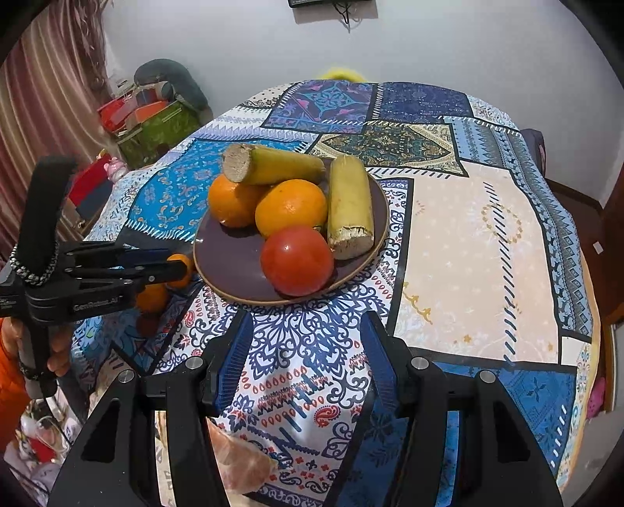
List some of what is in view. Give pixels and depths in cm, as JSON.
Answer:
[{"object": "tomato", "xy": [298, 260], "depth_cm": 15.2}]

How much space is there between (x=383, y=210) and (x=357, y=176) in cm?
3.8

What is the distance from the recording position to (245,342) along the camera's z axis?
0.102 metres

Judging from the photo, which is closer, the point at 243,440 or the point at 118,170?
the point at 243,440

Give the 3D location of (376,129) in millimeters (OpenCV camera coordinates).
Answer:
(127, -229, 374)

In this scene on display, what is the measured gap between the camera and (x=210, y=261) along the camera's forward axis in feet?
0.719

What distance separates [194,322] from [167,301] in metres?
0.045

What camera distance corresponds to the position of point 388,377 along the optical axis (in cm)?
7.4

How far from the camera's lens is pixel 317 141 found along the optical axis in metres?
0.385

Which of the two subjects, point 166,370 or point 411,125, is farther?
point 411,125

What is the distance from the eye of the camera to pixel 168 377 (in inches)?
2.74

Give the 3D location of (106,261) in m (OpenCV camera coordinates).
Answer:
(-0.185, 0.003, 0.169)

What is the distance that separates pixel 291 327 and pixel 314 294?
0.103ft

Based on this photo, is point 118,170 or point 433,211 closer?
point 433,211

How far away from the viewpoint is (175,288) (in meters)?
0.218

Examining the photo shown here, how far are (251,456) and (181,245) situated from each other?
0.222 metres

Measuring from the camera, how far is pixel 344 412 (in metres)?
0.133

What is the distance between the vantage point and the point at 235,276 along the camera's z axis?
20.8 centimetres
